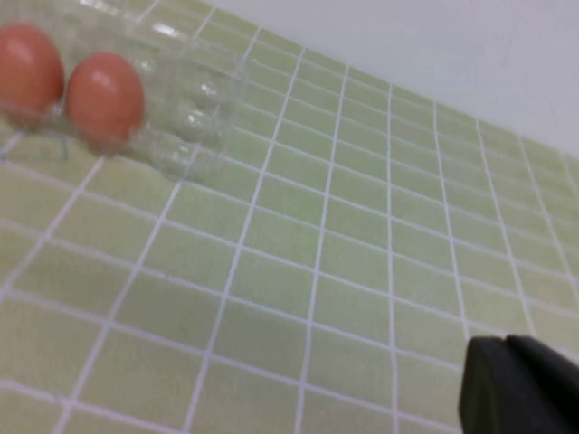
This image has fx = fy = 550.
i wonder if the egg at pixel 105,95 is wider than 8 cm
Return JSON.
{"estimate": false}
